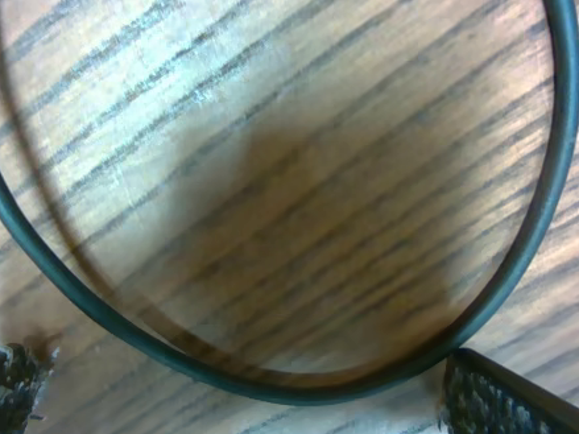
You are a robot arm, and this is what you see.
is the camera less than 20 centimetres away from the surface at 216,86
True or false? true
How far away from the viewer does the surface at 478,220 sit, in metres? 0.098
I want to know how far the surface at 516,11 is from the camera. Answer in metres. 0.091
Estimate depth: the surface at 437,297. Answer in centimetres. 10.0
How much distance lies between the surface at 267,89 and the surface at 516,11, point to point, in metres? 0.053
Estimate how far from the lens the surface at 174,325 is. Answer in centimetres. 9.7
